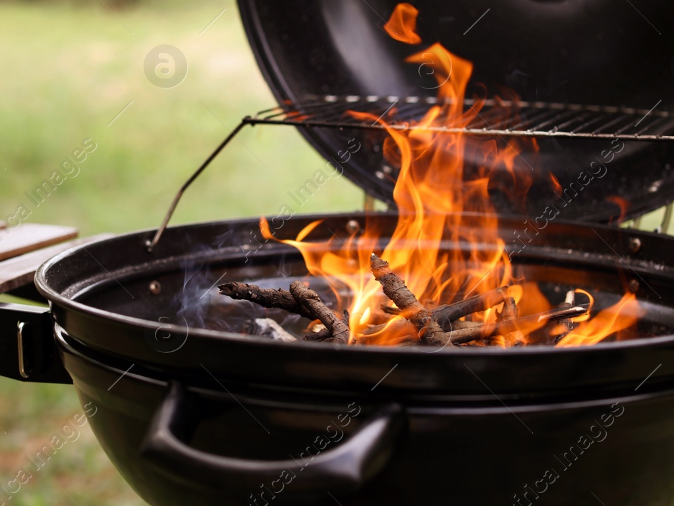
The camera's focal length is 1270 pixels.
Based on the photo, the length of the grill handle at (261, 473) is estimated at 13.7 centimetres.
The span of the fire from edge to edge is 25.1 centimetres.
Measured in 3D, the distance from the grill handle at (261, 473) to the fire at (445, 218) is 43.3 centimetres.
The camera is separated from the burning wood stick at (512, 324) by 94.2 centimetres.
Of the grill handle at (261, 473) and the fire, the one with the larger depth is the fire.
